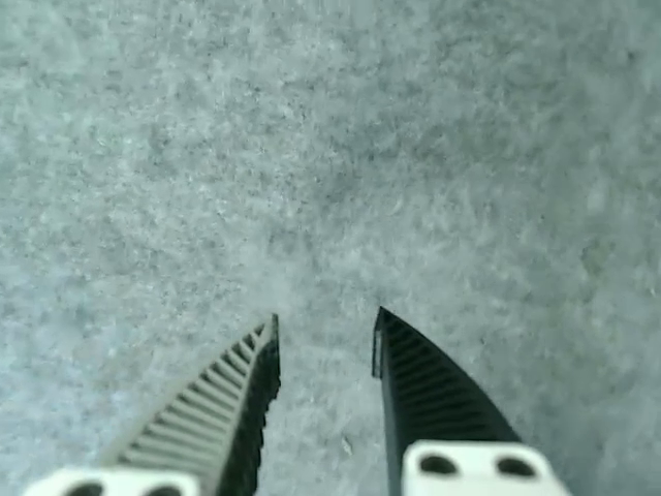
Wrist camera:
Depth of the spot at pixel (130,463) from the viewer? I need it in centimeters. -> That's 7.7 centimeters.
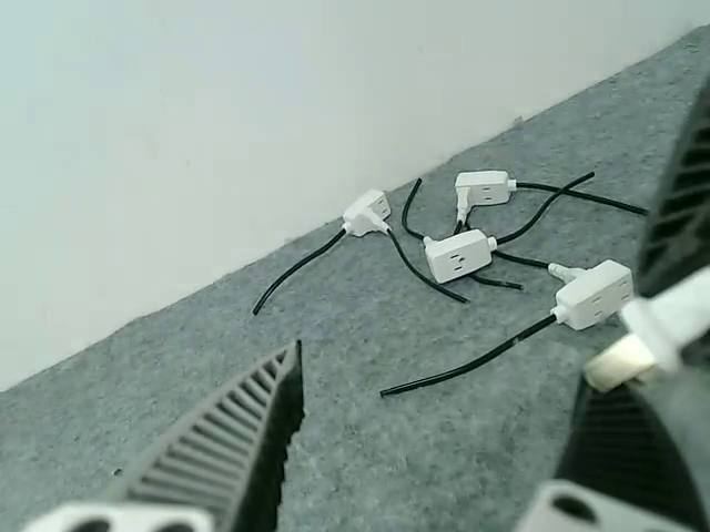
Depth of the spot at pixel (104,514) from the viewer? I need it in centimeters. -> That's 7.3 centimeters.
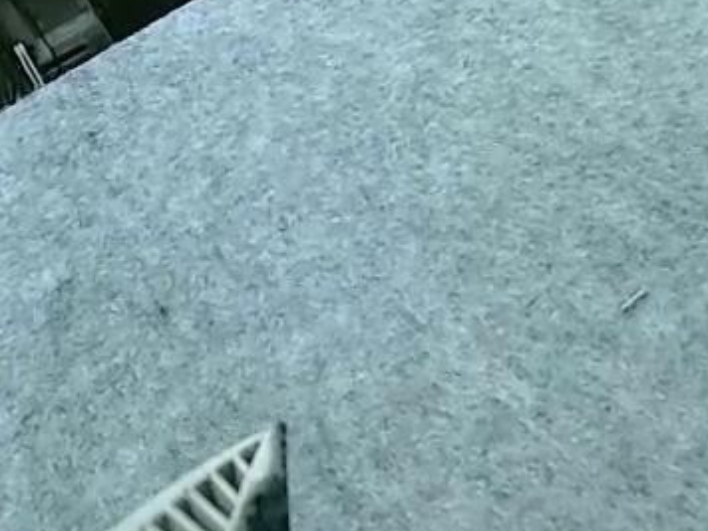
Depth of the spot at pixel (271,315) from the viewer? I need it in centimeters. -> That's 29.6 centimeters.
